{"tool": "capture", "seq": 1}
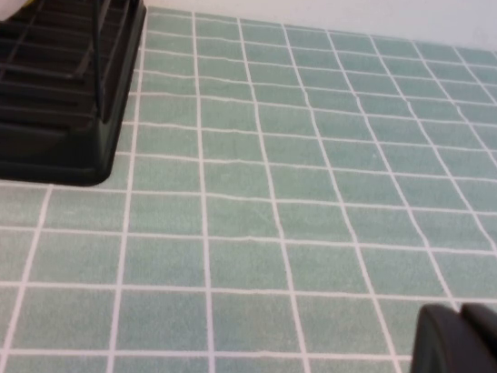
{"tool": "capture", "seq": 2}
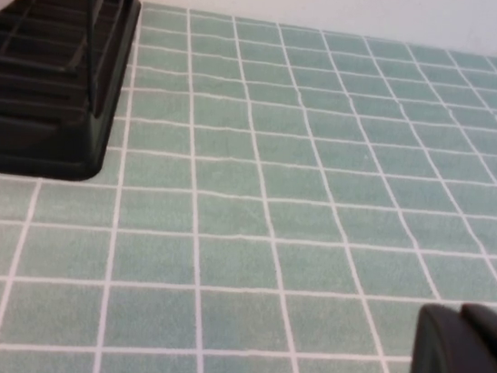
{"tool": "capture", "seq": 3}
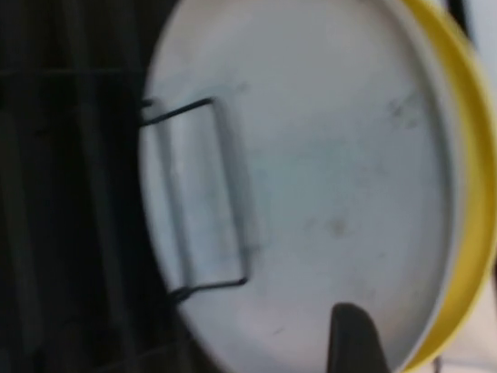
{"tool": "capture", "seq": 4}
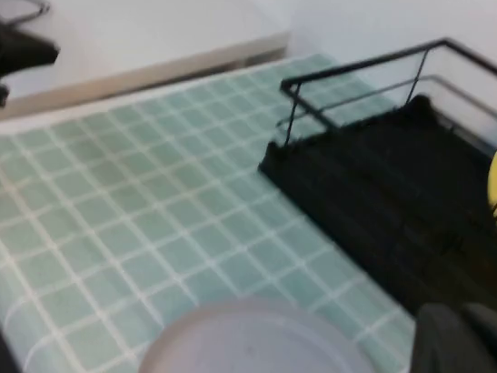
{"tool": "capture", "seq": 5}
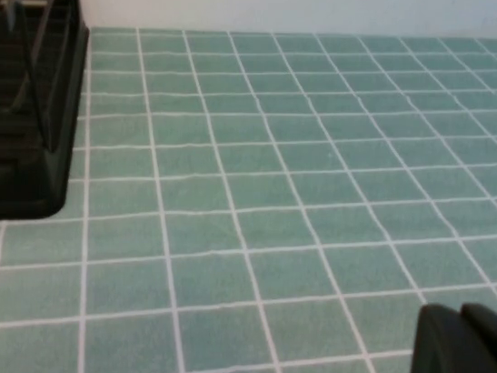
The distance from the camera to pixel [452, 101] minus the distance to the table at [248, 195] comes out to 142mm.
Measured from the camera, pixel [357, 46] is 596mm away.
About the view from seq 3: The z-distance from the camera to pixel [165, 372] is 312mm.
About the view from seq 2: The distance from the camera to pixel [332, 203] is 385mm.
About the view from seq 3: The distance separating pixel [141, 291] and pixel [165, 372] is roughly 48mm.
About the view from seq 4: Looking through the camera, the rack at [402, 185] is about 639mm away.
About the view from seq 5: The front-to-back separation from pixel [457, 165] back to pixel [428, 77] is 109mm.
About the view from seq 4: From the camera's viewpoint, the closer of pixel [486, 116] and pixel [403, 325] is pixel [403, 325].
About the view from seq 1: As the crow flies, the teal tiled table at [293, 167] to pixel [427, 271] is 117mm.
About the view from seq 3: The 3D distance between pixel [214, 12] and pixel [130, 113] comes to 95mm.
